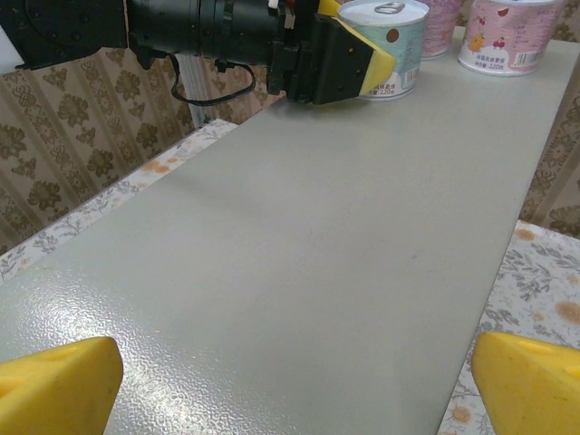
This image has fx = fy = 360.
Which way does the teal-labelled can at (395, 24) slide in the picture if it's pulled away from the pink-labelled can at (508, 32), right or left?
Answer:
Left.
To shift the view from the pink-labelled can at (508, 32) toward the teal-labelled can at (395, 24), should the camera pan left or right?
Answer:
Left.
